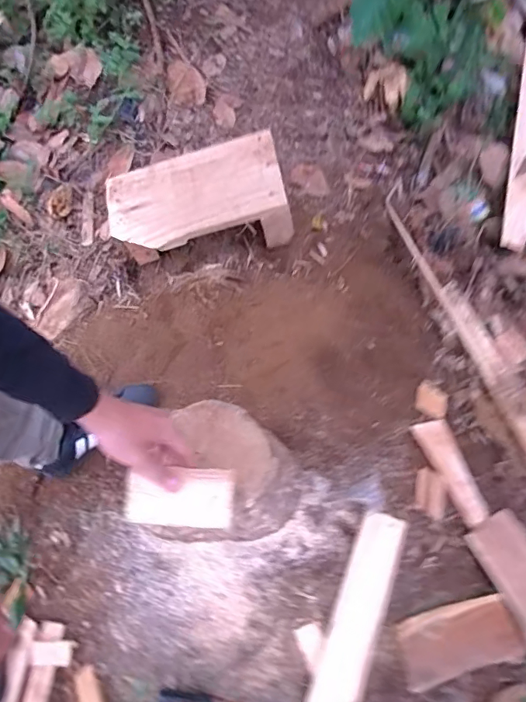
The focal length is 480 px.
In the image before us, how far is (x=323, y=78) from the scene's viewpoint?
124.2 cm

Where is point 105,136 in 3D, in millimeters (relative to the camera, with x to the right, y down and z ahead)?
(-422, -576, 1284)

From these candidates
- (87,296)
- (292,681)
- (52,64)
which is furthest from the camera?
(52,64)

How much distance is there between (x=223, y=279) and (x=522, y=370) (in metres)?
0.676

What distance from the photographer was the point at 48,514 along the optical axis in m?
0.962

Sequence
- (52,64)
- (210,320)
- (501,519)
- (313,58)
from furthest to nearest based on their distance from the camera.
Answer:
(52,64)
(313,58)
(210,320)
(501,519)

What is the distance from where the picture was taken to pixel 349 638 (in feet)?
2.256

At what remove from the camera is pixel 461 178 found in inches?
46.96

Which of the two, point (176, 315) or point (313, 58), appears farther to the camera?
point (313, 58)

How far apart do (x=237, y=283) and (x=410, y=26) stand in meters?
0.877

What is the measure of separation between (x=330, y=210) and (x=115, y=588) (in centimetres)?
87.6

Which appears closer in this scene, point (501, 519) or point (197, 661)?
point (197, 661)

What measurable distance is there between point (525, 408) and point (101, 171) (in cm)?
118.1

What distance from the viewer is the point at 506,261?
1154 millimetres

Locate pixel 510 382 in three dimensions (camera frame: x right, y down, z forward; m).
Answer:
(0.527, 0.067, 1.016)

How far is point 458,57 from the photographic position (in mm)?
1213

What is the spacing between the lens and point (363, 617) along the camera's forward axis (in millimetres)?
700

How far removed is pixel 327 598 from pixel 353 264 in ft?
2.140

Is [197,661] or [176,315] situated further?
[176,315]

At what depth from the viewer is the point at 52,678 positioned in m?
0.834

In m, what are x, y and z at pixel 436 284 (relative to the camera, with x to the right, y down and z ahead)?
(0.393, -0.150, 1.083)

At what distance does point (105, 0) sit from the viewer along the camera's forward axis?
4.392 feet

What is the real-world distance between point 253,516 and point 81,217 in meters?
0.901
